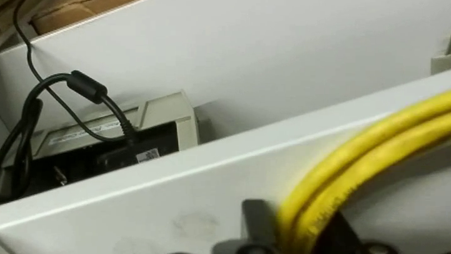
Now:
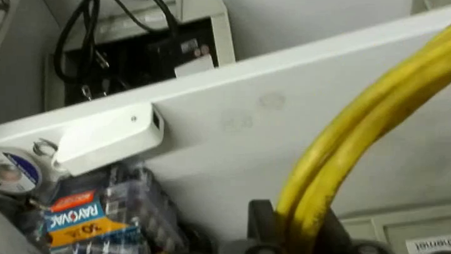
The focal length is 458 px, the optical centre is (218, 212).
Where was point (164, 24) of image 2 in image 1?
[120, 132]
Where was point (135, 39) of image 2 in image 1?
[86, 150]
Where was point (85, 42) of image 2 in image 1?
[19, 157]
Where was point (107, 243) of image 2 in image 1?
out of view
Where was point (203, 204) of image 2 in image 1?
out of view
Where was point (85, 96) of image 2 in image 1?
hidden
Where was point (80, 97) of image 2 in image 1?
hidden
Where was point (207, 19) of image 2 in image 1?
[171, 125]
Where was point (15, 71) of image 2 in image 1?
out of view
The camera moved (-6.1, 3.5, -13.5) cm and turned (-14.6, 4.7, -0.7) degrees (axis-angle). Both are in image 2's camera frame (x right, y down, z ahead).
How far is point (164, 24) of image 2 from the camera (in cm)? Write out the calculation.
In image 1: (120, 132)
Lens distortion: small
Without the rotation = (120, 132) rotated by (14.6, -4.7, 0.7) degrees = (71, -2)
Disparity in x = 71 - 164 = -93 px
Pixels from centre = 71 - 218 = -147 px
Depth = (focal length * move right - pixels from centre * move ahead) / disparity = (458 * (-6.1) - (-147) * (-13.5)) / (-93) = (-2793.8 - 1984.5) / (-93) = -4778.3 / (-93) = 51.4 cm
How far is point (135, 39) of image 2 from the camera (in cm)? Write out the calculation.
In image 1: (86, 150)
Lens distortion: small
Without the rotation = (86, 150) rotated by (14.6, -4.7, 0.7) degrees = (34, 18)
Disparity in x = 34 - 135 = -101 px
Pixels from centre = 34 - 218 = -184 px
Depth = (focal length * move right - pixels from centre * move ahead) / disparity = (458 * (-6.1) - (-184) * (-13.5)) / (-101) = (-2793.8 - 2484) / (-101) = -5277.8 / (-101) = 52.3 cm
